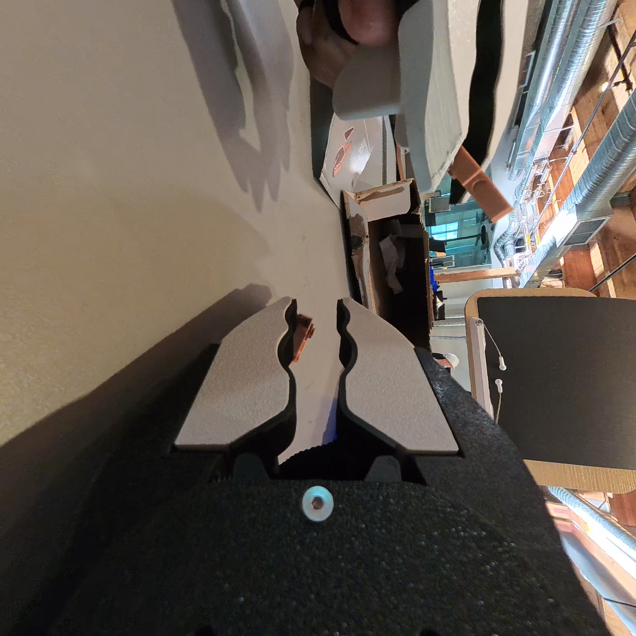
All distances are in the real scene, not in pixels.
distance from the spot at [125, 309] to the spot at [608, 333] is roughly 706 mm
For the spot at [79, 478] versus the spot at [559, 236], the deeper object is the spot at [559, 236].
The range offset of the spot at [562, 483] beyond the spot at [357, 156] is 113 mm.
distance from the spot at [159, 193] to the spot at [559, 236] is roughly 5270 mm
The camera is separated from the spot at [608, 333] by 480 mm.
